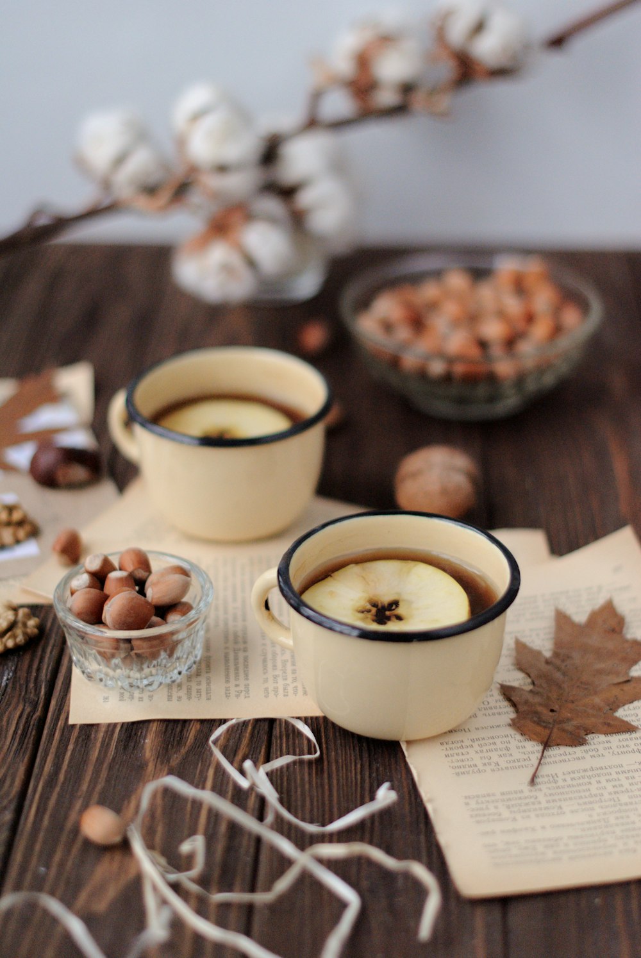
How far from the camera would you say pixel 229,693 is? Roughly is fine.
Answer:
about 22 inches
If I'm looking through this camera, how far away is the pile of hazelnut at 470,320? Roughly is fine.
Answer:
about 29 inches
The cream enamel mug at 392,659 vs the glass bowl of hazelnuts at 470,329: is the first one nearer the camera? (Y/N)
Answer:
Y
